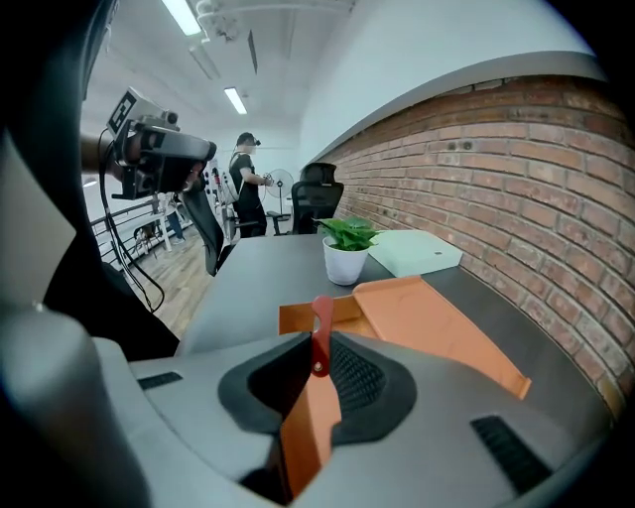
orange box position in the image - (418, 318)
distant one of the point at (290, 260), the point at (265, 309) - the point at (290, 260)
